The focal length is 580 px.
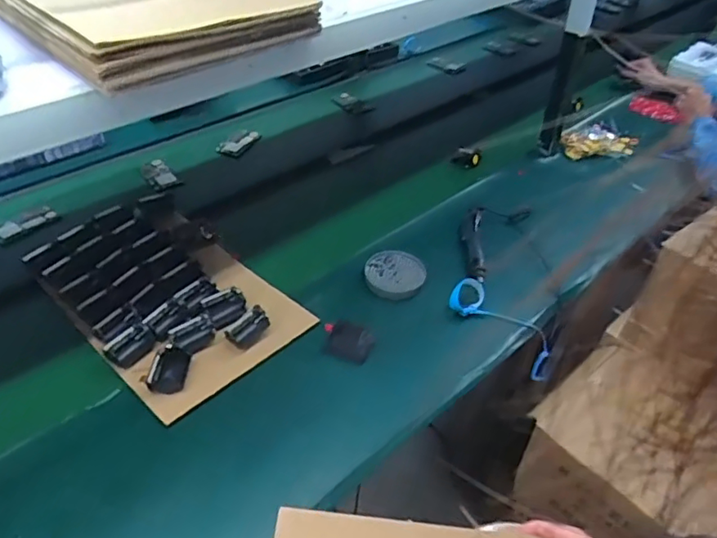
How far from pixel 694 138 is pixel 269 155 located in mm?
1090

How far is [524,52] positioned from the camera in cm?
191.1

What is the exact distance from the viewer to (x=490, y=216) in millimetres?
1219

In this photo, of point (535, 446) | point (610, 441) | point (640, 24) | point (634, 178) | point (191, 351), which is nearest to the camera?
point (191, 351)

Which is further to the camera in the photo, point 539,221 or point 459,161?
point 459,161

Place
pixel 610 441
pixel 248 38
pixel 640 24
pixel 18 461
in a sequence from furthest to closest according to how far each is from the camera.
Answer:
1. pixel 640 24
2. pixel 610 441
3. pixel 18 461
4. pixel 248 38

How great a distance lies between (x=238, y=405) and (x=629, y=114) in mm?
1281

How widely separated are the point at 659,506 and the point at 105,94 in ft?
3.453

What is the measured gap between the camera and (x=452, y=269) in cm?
111.5

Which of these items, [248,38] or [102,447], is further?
[102,447]

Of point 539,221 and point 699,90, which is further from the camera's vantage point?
point 699,90

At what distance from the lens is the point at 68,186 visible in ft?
4.220

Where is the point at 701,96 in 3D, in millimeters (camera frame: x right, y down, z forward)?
(882, -442, 1453)

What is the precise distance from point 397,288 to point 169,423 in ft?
1.485

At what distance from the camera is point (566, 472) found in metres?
1.096

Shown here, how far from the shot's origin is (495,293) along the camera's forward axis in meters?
1.063

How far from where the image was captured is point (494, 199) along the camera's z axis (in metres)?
1.257

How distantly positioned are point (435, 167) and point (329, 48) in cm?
65.0

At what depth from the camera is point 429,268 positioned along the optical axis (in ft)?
3.655

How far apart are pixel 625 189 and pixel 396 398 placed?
0.794m

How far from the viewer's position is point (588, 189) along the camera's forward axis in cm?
133.1

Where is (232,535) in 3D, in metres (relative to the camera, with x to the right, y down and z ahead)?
(-0.162, 0.342, 0.746)

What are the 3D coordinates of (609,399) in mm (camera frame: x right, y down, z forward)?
(473, 246, 1072)
